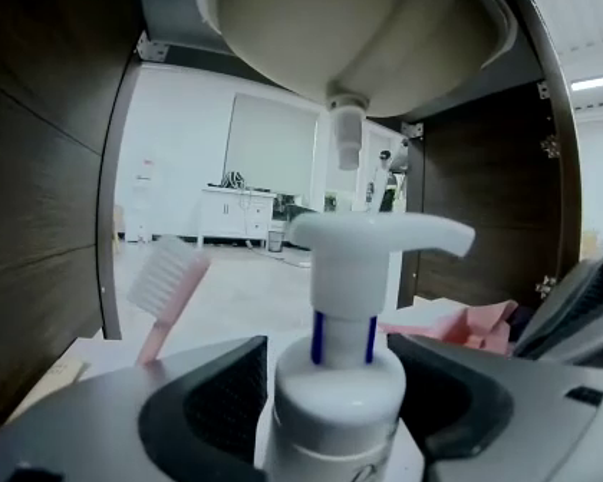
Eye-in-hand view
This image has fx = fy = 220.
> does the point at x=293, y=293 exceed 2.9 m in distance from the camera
No.
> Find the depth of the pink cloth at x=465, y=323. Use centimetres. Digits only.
29.1
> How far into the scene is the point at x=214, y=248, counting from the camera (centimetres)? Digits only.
266.4
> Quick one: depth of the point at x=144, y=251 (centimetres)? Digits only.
202.6
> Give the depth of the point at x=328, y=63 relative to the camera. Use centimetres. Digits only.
24.6
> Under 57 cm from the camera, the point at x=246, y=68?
Yes.
